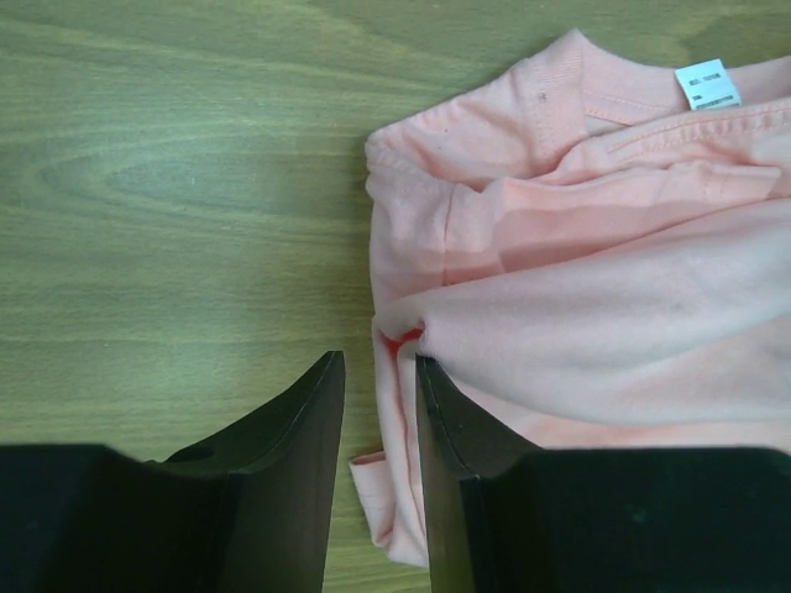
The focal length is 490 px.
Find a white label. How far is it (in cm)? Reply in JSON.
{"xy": [707, 85], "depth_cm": 21.0}
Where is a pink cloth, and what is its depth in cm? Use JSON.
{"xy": [581, 235], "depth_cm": 20.6}
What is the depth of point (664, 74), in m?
0.209
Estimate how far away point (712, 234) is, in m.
0.205
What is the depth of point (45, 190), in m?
0.182
